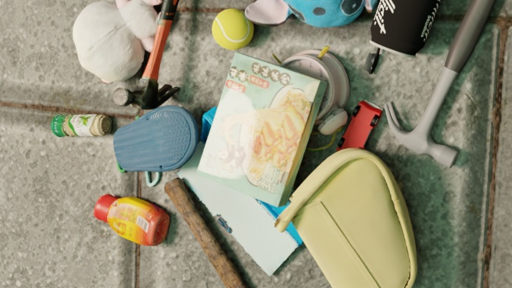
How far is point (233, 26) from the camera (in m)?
1.101
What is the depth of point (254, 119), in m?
1.036
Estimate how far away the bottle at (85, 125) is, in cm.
128.1
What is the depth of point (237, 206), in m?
1.124
